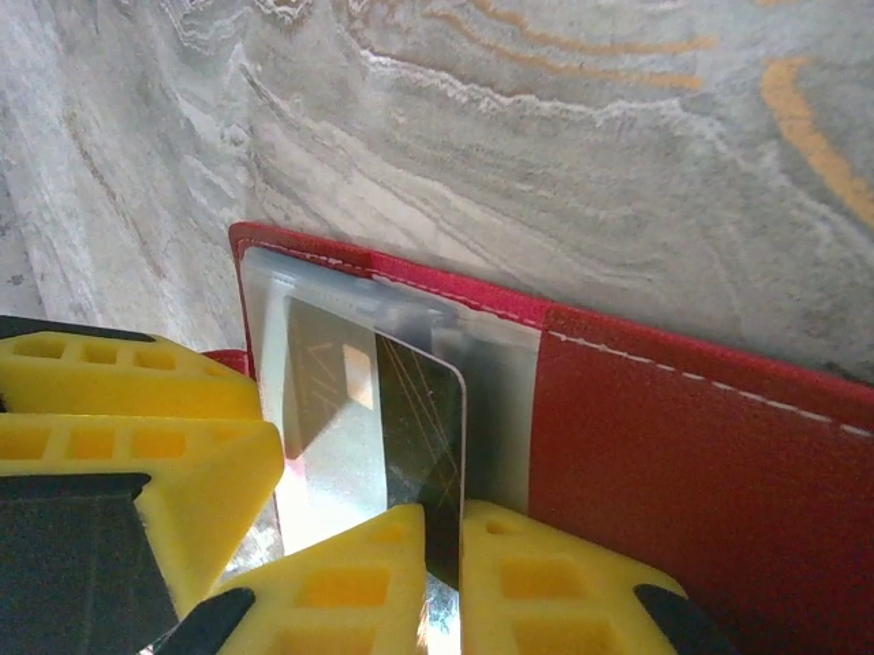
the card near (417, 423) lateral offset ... 0.5 centimeters to the left
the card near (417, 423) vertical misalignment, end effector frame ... 1.9 centimeters up
